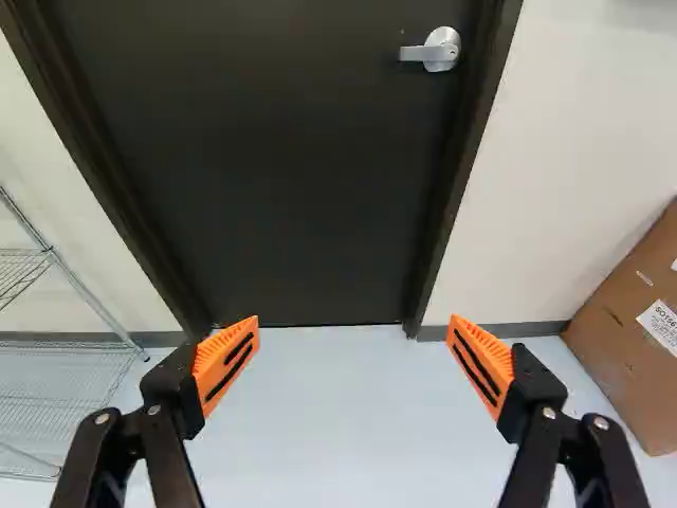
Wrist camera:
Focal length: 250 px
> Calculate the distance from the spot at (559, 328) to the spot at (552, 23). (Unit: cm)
114.2
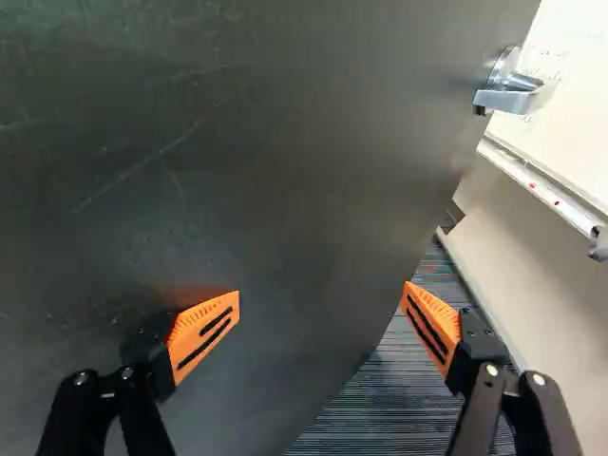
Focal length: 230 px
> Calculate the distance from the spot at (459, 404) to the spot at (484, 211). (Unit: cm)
96.1
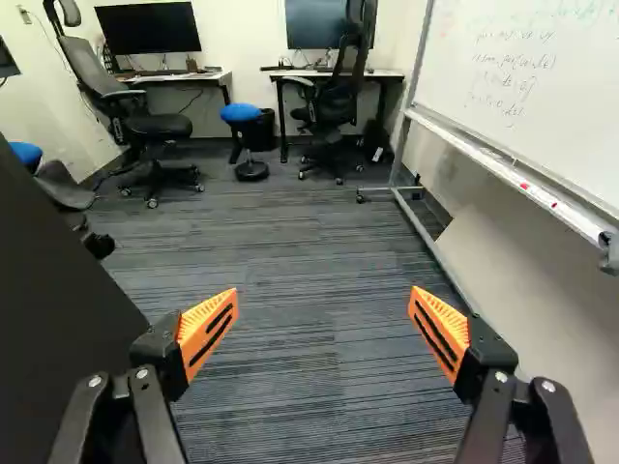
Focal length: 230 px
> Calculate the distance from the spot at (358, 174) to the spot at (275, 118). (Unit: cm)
125.7
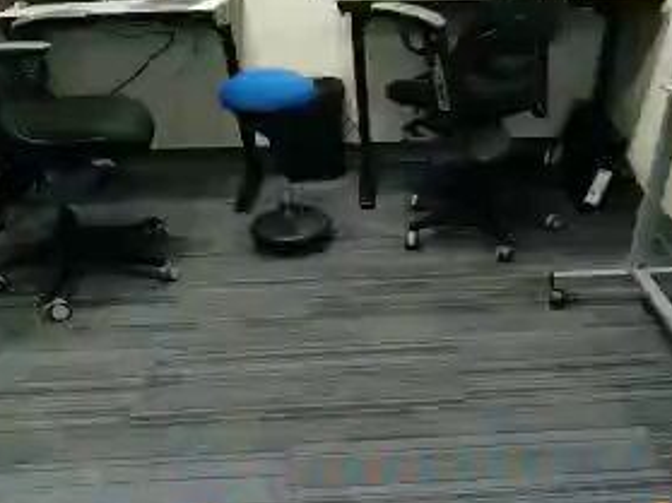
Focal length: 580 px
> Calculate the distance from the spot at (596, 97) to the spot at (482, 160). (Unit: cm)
96.7
